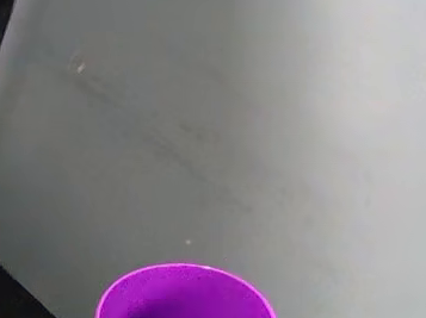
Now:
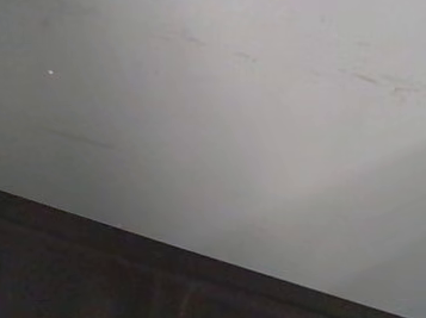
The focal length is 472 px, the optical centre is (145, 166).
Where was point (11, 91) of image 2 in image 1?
[148, 242]
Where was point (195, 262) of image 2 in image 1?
out of view
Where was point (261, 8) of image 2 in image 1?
[409, 276]
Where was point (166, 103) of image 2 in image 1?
[286, 314]
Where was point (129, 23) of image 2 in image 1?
[278, 234]
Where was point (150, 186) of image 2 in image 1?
out of view
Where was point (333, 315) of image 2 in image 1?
out of view
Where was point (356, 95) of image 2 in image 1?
out of view
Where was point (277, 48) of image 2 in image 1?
[412, 315]
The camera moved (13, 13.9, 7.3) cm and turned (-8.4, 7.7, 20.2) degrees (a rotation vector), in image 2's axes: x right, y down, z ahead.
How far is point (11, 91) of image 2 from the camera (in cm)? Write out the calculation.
Match in image 1: (148, 242)
Lens distortion: small
With the camera's turn undone = (148, 242) rotated by (8.4, -7.7, -20.2) degrees = (100, 179)
Parallax in x = 100 − 11 = 89 px
Pixels from centre = 100 − 145 = -45 px
Depth = (focal length × move right − pixels from centre × move ahead) ÷ parallax = (472 × 13 − (-45) × 7.3) ÷ 89 = (6136 − (-328.5)) ÷ 89 = 6464.5 ÷ 89 = 72.6 cm
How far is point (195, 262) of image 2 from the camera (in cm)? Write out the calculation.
Match in image 1: out of view, so can't triangulate
Depth by eye ≈ 38.3 cm
